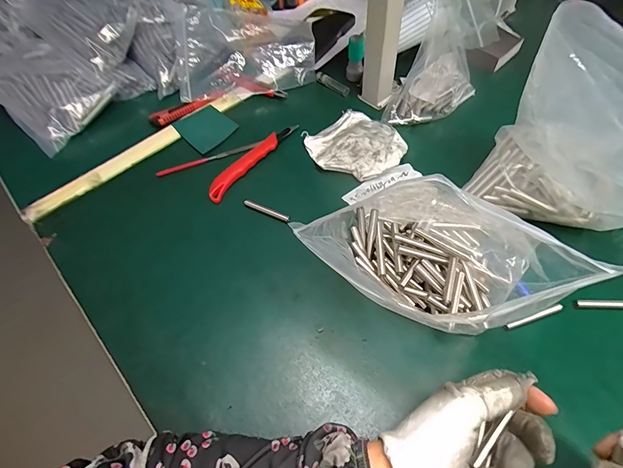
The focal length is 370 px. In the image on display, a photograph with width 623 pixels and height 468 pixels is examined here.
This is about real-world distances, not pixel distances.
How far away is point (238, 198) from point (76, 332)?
1579 mm

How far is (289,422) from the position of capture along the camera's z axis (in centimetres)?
30.7

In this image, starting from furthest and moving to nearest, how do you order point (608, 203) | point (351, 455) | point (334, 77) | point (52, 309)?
point (52, 309) > point (334, 77) > point (608, 203) > point (351, 455)

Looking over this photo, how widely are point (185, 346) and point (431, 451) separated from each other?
9.04 inches

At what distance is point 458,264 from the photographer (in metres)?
0.343

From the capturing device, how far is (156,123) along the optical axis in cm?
51.7

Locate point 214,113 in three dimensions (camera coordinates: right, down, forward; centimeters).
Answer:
(-14.1, -17.4, 53.2)

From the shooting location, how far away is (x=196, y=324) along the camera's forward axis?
1.178 ft

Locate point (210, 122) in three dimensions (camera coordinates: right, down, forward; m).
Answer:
(-0.142, -0.158, 0.520)

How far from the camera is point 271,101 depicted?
54.7 centimetres

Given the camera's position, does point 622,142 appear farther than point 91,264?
No

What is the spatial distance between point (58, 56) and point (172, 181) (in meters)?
0.333

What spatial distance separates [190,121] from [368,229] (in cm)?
32.4

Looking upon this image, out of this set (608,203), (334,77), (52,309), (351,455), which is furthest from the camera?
(52,309)

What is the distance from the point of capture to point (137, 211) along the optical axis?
42.7cm

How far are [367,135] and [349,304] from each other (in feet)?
0.745

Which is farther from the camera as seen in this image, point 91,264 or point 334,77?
point 334,77

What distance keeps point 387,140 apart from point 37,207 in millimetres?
437

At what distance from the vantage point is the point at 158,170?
47.4 centimetres

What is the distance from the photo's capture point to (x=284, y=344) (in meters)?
0.346

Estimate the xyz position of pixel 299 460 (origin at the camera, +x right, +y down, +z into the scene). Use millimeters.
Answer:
(-8, 145, 235)

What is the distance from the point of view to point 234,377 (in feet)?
1.084

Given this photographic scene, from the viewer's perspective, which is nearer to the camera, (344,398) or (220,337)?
(344,398)
